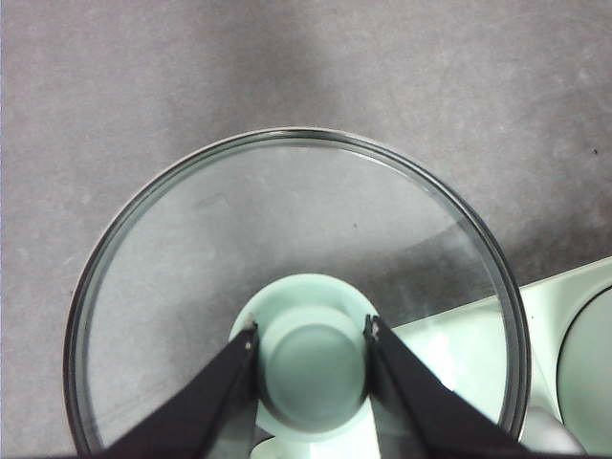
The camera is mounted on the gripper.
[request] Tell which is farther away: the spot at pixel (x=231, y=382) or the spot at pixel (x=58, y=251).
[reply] spot at pixel (x=58, y=251)
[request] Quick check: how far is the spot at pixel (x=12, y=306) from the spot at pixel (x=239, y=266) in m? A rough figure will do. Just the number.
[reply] 0.18
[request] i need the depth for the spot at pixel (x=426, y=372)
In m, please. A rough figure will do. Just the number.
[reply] 0.09
